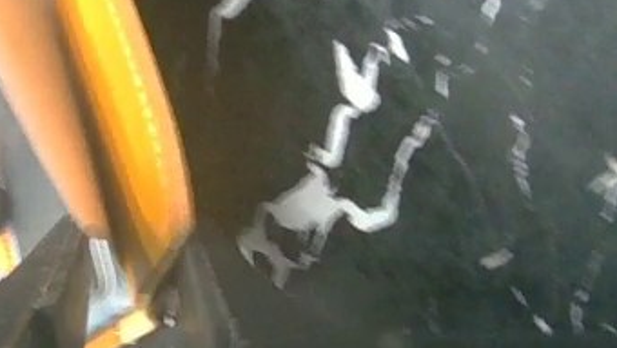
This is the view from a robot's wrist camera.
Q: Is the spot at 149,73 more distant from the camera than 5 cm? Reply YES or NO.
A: YES
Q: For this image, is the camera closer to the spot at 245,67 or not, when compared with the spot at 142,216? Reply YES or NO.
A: NO
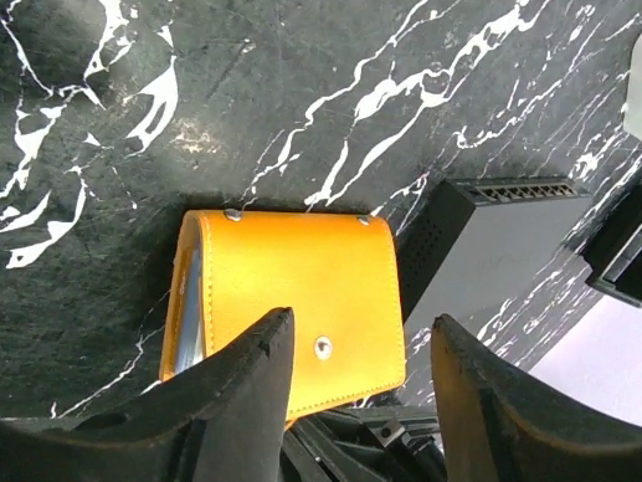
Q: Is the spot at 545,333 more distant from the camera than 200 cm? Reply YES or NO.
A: NO
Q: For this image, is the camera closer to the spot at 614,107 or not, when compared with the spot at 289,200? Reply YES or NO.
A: NO
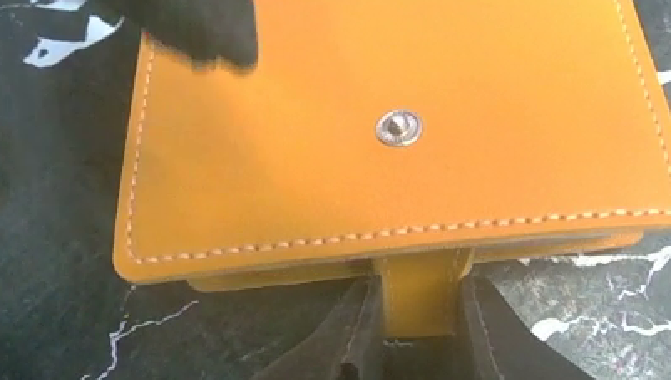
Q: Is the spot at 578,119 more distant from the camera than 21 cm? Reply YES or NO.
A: NO
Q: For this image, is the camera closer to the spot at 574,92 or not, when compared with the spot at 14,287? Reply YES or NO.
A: YES
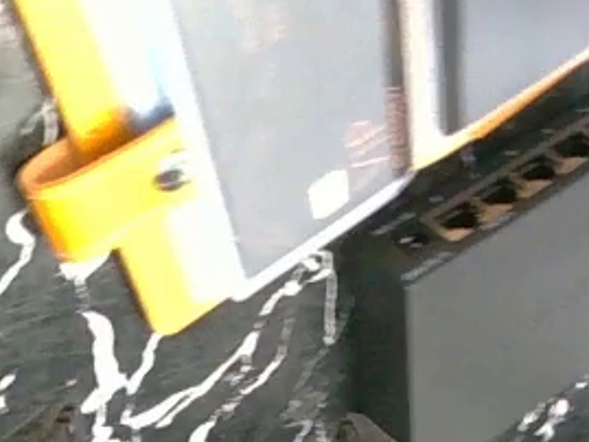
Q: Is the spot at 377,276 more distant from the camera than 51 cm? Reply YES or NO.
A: NO
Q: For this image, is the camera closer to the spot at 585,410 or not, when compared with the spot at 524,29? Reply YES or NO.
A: NO
